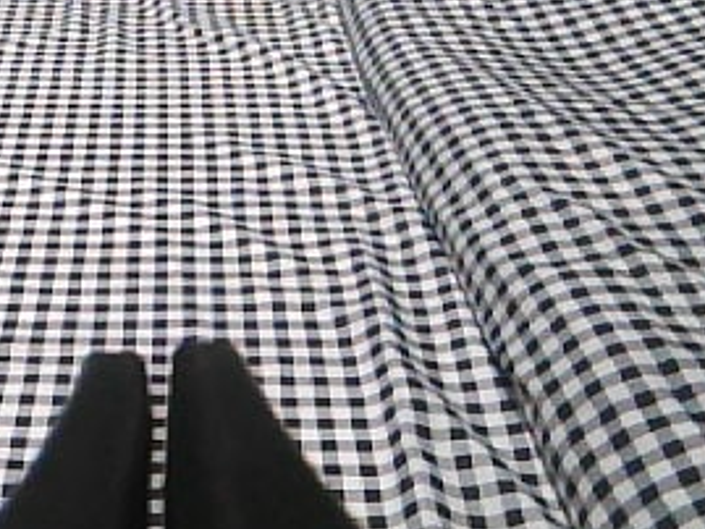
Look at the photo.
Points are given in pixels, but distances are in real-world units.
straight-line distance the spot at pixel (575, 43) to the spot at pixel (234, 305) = 43 cm.
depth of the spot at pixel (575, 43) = 116 cm.
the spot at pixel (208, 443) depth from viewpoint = 10 cm.
